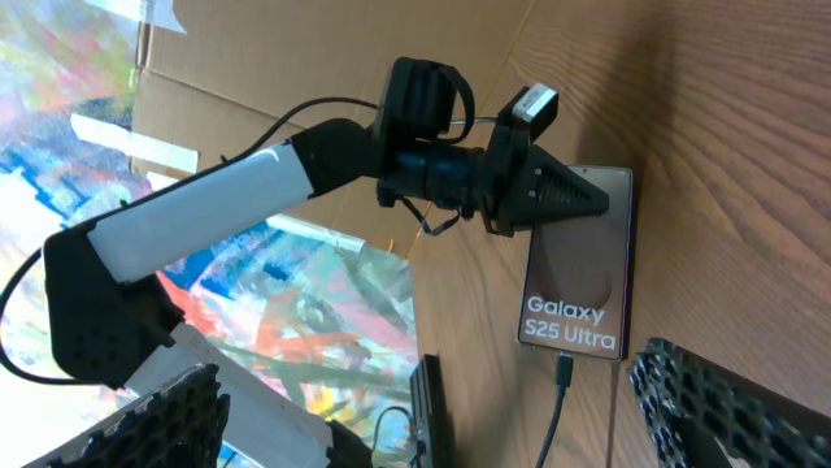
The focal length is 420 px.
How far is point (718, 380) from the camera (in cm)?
7.1
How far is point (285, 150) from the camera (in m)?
0.35
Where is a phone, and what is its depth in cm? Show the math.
Position in the image: (578, 277)
Edges: (528, 255), (630, 265)
Span in pixels = √((630 − 528)² + (265 − 255)²) = 102 px
True span ≈ 7.8 cm
Depth = focal length × true span / span in pixels = 420 × 7.8 / 102 = 32.1 cm
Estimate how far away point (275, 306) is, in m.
1.05
